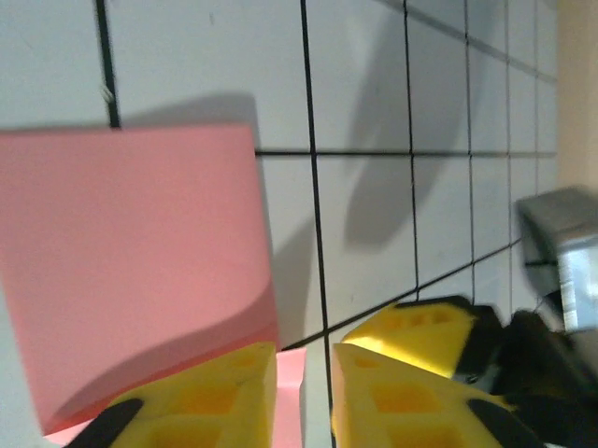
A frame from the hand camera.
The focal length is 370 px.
lateral delta fingertips to the pink paper @ column 135, row 265
No need to be exact. Don't use digits.
six centimetres left

From the tips of the fingers, how far forward along the approach axis is the pink paper @ column 135, row 265? No need to be exact. Don't use digits.
five centimetres

